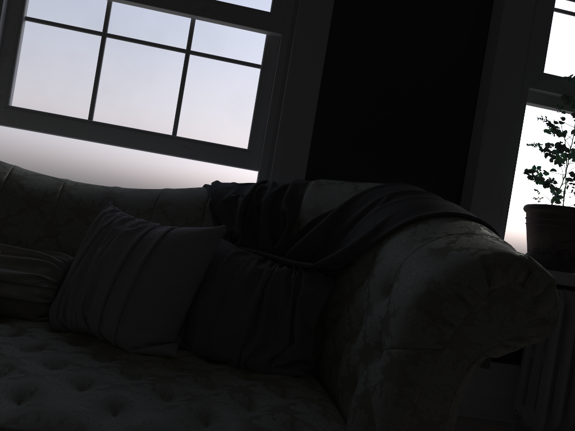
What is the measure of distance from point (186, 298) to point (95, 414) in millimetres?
564

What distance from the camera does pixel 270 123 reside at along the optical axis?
260cm

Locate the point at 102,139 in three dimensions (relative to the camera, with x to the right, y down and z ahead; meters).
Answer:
(-0.95, -0.44, 2.55)

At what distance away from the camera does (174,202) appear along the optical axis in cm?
203

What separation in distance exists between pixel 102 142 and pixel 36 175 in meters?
0.54

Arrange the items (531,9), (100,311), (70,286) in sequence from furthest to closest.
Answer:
(531,9)
(70,286)
(100,311)

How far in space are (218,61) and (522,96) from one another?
1692mm

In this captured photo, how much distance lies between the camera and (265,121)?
2.65m

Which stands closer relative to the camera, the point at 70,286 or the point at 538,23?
the point at 70,286

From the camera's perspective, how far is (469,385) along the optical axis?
2869mm

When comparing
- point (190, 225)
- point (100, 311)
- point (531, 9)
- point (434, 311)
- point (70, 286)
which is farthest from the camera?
point (531, 9)

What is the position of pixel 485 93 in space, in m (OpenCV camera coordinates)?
(1.10, -0.74, 2.77)

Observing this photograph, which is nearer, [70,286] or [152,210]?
[70,286]

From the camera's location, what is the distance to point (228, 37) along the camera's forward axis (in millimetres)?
2645

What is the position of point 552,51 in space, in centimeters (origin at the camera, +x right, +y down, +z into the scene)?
(150, -99, 283)

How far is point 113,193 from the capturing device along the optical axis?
2.06 meters

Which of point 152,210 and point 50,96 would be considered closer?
point 152,210

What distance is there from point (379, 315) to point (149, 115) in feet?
5.92

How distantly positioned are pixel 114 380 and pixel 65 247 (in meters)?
0.81

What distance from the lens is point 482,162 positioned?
273 centimetres

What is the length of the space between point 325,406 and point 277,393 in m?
0.14

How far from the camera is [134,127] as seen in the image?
2.59 m

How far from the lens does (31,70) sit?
8.27 feet
